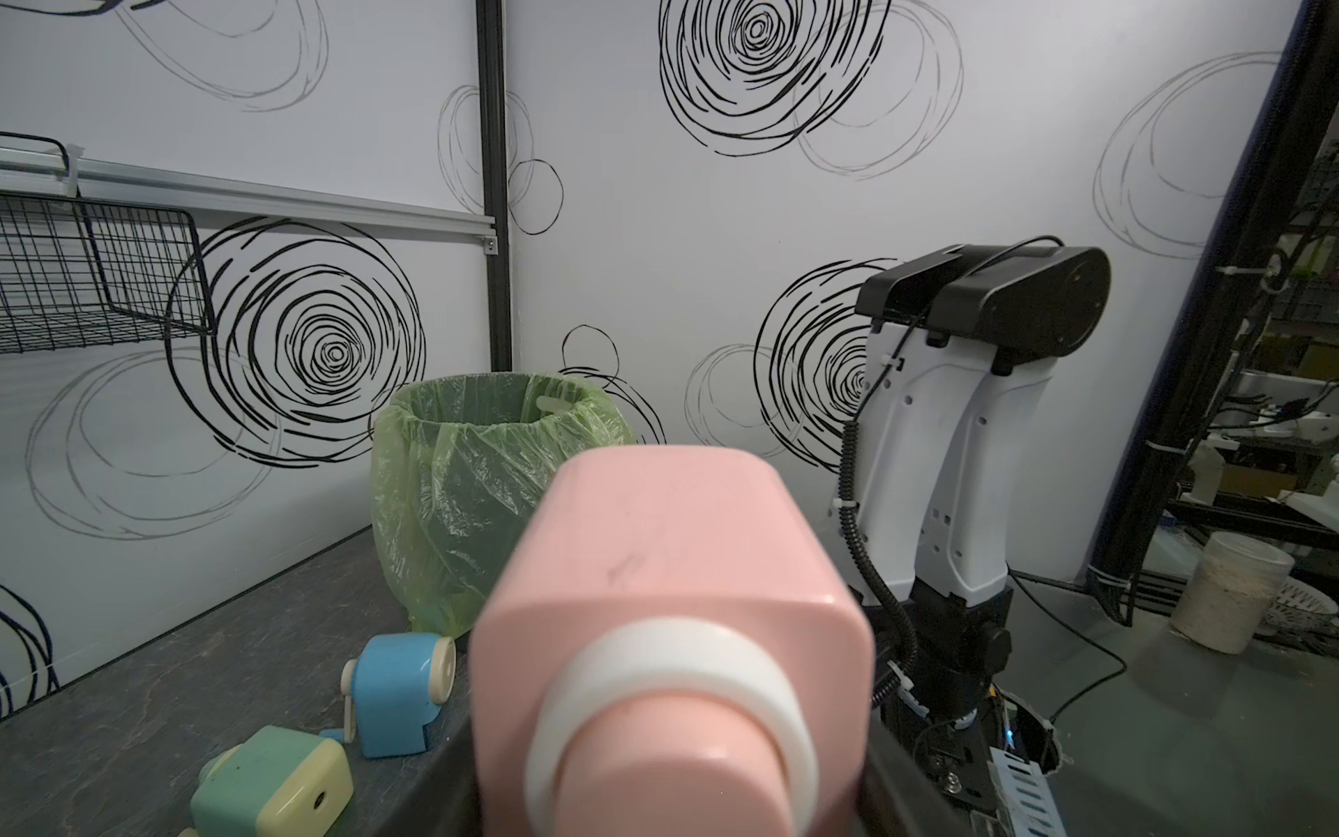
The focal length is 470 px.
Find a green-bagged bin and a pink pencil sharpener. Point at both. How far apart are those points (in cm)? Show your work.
Green-bagged bin: pixel (465, 508), depth ≈ 37.8 cm
Pink pencil sharpener: pixel (667, 580), depth ≈ 6.7 cm
Gap in the image plane ≈ 16.8 cm
Depth gap = 37.8 − 6.7 = 31.1 cm
Straight-line distance = √(gap in the image plane² + depth gap²) = √(16.8² + 31.1²) = 35.3 cm
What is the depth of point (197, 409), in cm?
51.8
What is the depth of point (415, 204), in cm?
72.1
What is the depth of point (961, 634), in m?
0.38
